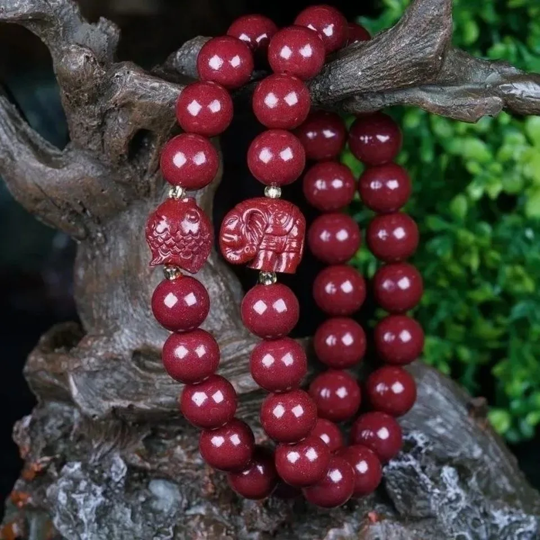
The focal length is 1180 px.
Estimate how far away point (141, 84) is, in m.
0.21
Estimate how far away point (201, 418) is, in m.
0.21
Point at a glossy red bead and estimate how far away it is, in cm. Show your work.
Pixel: (189, 161)
Opposite edges: (161, 156), (218, 166)
Apparent span = sqrt((218 - 161)^2 + (166 - 156)^2) = 58 px
Physical span: about 1.0 cm
Distance from the camera = focal length * physical span / apparent span = 1180 * 1.0 / 58 = 20.3 cm
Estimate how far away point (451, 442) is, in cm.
24.1
